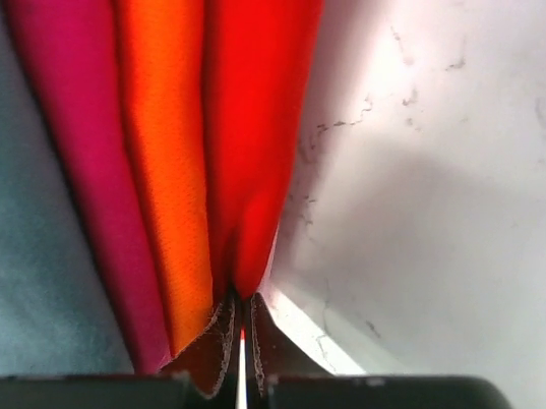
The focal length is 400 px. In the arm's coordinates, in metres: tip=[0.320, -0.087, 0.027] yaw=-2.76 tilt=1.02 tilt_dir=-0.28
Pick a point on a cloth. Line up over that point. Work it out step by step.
Cloth: pixel (18, 304)
Spot straight below the gripper: (245, 300)
Offset right in the image ≈ 0.004 m
Offset up in the image ≈ 0.022 m
Image right, in the arm's axes = (cos(yaw), sin(yaw)) = (cos(-2.76), sin(-2.76)) = (-0.928, -0.372)
Image up, in the arm's axes = (-sin(yaw), cos(yaw)) = (0.372, -0.928)
Move = offset right * image right + offset up * image up = 0.004 * (-0.928, -0.372) + 0.022 * (0.372, -0.928) = (0.004, -0.022) m
New position = tip + move = (0.320, -0.087) + (0.004, -0.022) = (0.324, -0.109) m
Length of the move = sqrt(0.004^2 + (-0.022)^2) = 0.022 m
Already lined up (within 0.02 m)? 0.022 >= 0.02, so no
